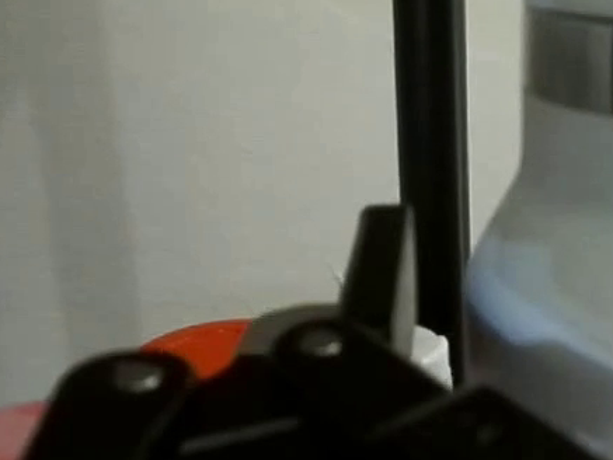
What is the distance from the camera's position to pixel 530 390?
0.413ft

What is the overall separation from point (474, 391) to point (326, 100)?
47.6 centimetres

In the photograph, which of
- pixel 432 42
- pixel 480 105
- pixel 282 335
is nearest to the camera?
pixel 282 335

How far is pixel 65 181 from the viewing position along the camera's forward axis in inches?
19.19

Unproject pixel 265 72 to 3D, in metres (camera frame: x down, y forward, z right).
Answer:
(-0.082, 0.541, -0.020)

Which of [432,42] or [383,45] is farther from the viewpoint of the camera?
[383,45]

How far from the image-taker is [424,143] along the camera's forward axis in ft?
1.365

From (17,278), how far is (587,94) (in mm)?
399

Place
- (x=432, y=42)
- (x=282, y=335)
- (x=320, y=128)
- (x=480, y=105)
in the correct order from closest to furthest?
(x=282, y=335), (x=432, y=42), (x=320, y=128), (x=480, y=105)

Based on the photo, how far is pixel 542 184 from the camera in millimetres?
128

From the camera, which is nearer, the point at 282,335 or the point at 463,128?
the point at 282,335

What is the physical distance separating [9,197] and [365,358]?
1.252ft

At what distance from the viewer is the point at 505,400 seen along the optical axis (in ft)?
0.320

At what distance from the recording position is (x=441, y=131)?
0.414m

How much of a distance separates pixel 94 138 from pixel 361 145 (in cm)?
15.9

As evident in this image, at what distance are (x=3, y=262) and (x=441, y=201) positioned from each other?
19.2 centimetres

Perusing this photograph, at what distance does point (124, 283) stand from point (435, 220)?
166mm

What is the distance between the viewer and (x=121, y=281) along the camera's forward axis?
513mm

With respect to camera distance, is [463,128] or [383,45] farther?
[383,45]

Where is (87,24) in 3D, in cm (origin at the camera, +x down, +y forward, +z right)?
(-9.2, 48.0, -9.5)

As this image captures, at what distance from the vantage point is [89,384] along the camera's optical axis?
114 millimetres

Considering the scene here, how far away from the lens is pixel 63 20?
0.473 meters

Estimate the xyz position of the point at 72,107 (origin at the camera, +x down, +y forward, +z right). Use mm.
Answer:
(-55, 483, -101)
